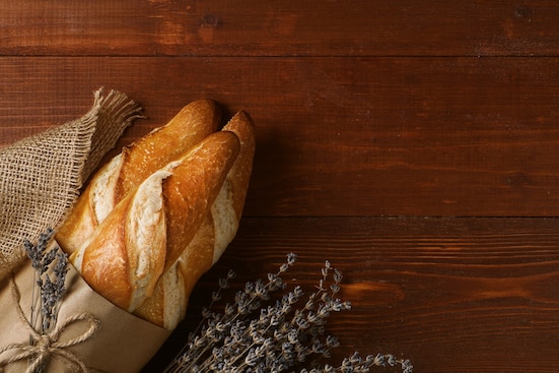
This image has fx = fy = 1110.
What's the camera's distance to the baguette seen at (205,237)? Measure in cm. Close to 102.3 cm.
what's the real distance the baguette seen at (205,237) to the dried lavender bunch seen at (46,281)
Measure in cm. Roughly 15.8 cm.
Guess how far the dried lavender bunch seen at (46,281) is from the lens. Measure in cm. 93.2 cm or so.
